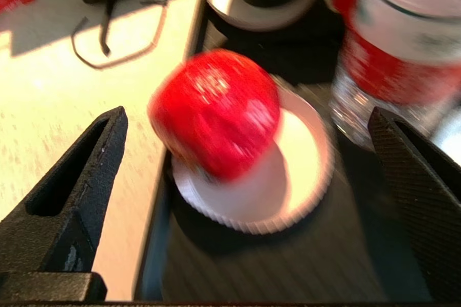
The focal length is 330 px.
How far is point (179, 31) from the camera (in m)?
0.344
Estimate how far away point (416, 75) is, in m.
0.171
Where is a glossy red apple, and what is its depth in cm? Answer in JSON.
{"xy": [214, 112], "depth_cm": 19.7}
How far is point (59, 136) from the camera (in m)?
0.294
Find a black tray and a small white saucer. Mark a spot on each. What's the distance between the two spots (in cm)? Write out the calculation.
Black tray: pixel (262, 259), depth ≈ 21.8 cm
Small white saucer: pixel (298, 197), depth ≈ 23.7 cm
Difference in the image plane ≈ 4.6 cm
Depth difference = 23.7 - 21.8 = 1.9 cm
Total distance = √(difference in the image plane² + depth difference²) = √(4.6² + 1.9²) = 5.0 cm
